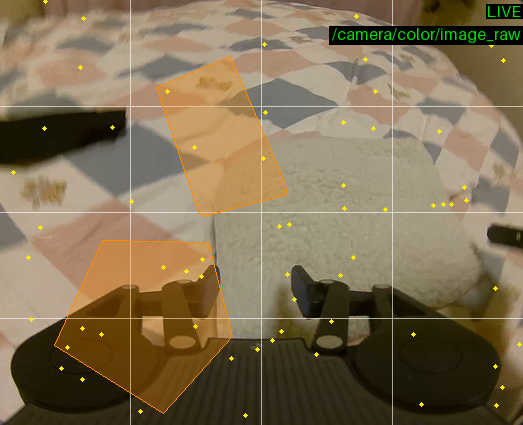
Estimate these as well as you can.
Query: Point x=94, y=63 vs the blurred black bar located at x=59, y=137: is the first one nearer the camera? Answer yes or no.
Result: No
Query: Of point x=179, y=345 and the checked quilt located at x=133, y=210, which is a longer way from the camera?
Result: checked quilt located at x=133, y=210
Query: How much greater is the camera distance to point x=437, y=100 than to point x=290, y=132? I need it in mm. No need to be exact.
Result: 142
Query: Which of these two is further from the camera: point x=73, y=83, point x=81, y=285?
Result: point x=73, y=83
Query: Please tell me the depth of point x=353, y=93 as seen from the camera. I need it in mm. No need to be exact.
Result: 451
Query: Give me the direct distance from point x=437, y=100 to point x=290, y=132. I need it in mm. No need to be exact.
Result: 498
